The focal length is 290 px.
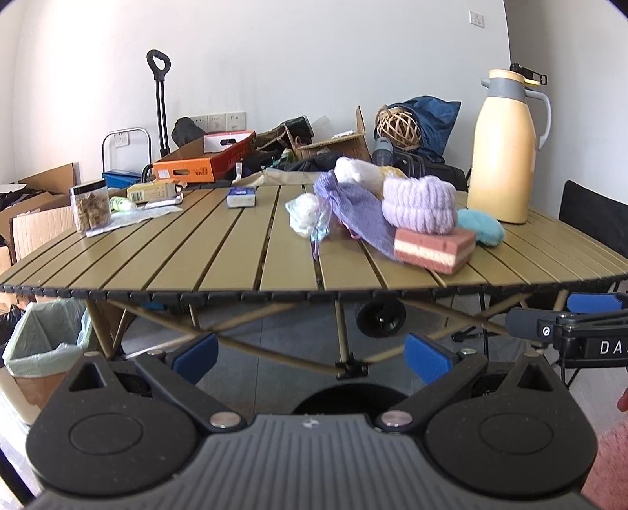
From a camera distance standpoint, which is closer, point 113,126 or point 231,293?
point 231,293

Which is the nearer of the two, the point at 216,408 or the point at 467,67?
the point at 216,408

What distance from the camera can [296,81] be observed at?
3.674 feet

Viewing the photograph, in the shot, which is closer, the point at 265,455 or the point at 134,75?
the point at 265,455

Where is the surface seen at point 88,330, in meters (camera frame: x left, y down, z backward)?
(0.422, 0.129, -0.421)

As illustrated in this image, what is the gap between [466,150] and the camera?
125.8 cm

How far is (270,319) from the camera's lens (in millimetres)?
1051

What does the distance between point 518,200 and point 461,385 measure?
22.04 inches

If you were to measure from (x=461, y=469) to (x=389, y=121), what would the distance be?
126.2 centimetres

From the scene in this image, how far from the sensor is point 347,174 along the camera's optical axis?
0.372m

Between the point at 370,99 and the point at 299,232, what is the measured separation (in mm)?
1084

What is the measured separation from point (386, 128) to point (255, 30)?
75.8cm

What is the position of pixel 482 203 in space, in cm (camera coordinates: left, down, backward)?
(-34.2, -11.8, -51.2)

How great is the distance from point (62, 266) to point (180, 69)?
3.883 ft

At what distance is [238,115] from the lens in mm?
1165

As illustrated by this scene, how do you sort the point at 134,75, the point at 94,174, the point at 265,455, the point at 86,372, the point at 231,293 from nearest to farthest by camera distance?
the point at 265,455, the point at 86,372, the point at 231,293, the point at 134,75, the point at 94,174

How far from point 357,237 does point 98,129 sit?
1.506 m

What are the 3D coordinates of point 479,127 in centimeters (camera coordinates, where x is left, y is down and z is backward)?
(-33.8, -27.3, -48.0)

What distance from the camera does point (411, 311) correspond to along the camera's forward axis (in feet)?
3.558

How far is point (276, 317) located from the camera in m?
1.071

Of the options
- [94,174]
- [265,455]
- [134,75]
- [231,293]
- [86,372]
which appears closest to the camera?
[265,455]

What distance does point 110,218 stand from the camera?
19.30 inches

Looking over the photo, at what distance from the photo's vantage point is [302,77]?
111.3 centimetres
